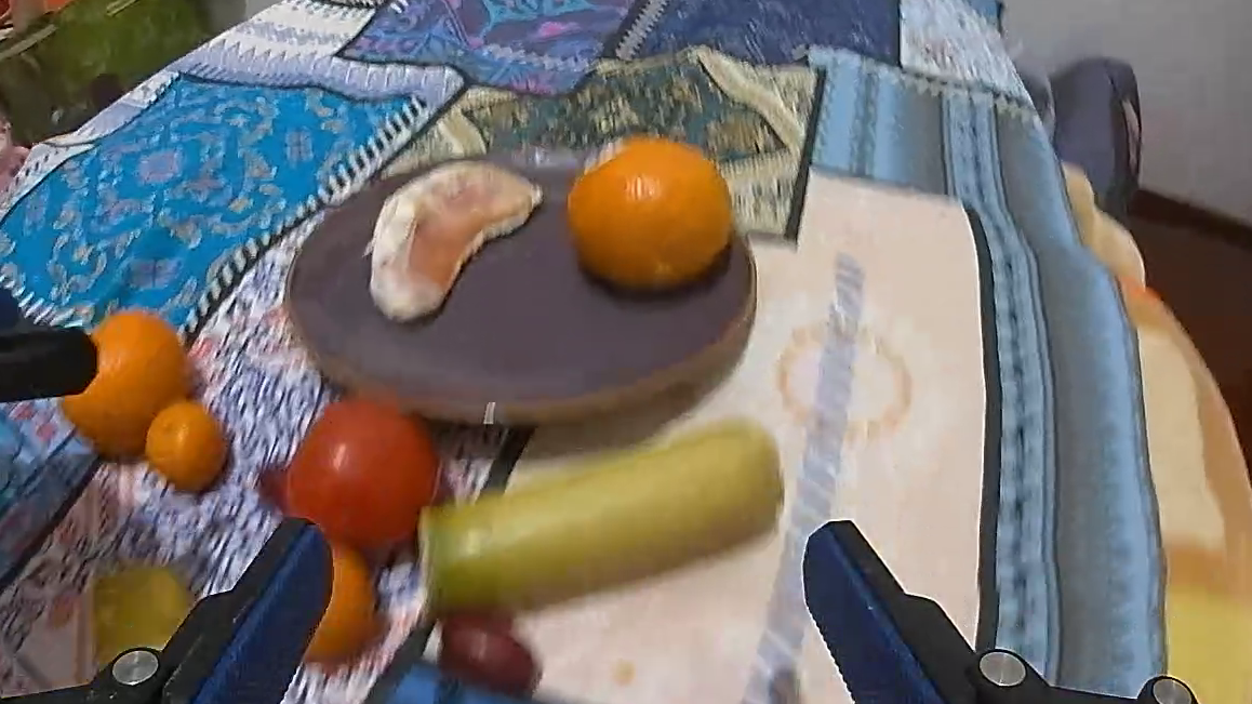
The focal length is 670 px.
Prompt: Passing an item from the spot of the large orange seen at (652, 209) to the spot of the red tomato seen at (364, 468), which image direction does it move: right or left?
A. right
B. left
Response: B. left

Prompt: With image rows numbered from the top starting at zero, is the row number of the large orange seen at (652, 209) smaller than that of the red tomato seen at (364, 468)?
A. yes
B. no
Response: A. yes

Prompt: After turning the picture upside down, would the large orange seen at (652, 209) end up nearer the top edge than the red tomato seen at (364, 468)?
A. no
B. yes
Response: A. no

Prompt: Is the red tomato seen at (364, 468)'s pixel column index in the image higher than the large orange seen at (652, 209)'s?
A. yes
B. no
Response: B. no

